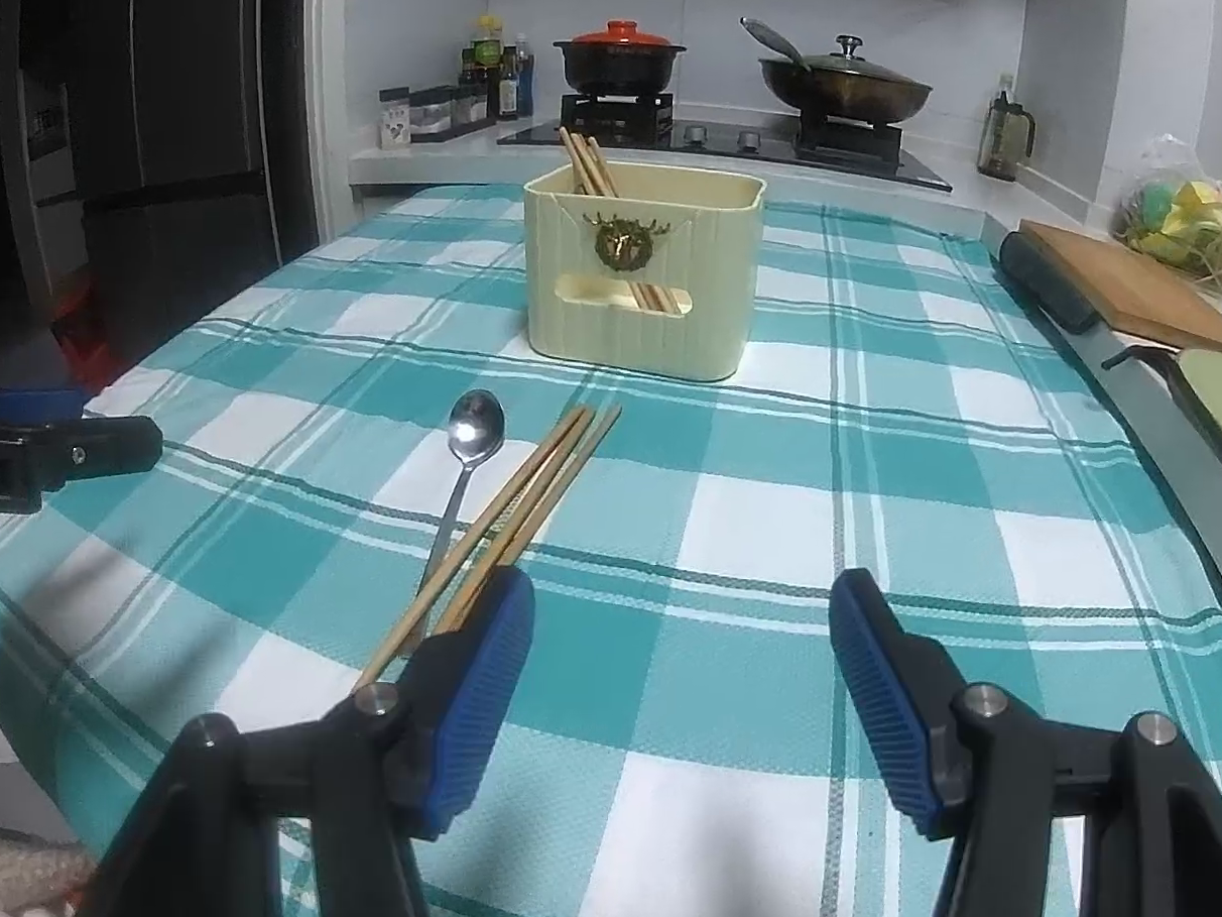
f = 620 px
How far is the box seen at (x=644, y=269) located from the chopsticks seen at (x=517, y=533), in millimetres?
192 millimetres.
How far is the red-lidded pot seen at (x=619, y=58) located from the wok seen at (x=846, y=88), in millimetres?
400 millimetres.
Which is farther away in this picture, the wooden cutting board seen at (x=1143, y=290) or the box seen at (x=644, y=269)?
The wooden cutting board.
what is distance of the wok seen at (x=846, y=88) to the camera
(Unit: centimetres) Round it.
90 centimetres.
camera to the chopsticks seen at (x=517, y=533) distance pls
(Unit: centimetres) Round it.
30 centimetres.
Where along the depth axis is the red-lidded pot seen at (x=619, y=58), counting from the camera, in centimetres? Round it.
97 centimetres.
